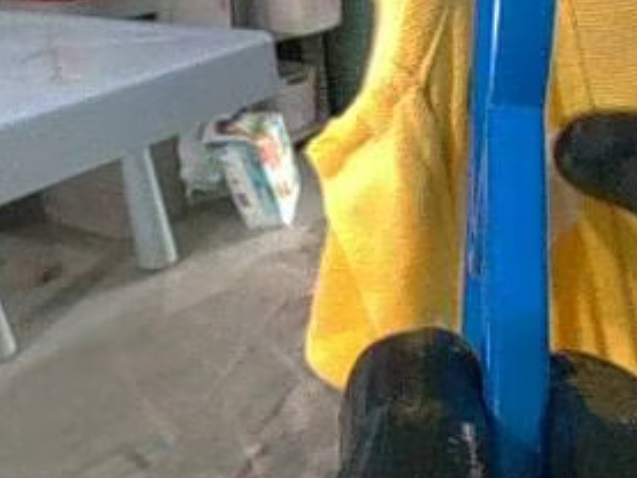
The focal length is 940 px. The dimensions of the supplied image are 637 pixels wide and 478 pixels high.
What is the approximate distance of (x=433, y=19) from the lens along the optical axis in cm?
17.1

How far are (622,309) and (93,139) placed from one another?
1.452ft

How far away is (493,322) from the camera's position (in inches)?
3.28

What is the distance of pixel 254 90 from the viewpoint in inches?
27.63

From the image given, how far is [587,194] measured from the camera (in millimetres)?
187

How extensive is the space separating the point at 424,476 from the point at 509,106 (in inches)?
1.76

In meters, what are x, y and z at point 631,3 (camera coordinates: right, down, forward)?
(0.063, -0.048, 0.187)

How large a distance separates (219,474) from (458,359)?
1264 mm

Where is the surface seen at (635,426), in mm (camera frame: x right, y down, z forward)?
(26, 15, 73)

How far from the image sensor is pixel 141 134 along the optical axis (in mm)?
615

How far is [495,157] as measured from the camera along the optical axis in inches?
3.68

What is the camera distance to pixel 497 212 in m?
0.090

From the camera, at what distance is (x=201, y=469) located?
1.318 meters

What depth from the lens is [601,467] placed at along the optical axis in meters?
0.068

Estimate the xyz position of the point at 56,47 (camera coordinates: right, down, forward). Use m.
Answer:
(-0.185, -0.136, 0.716)
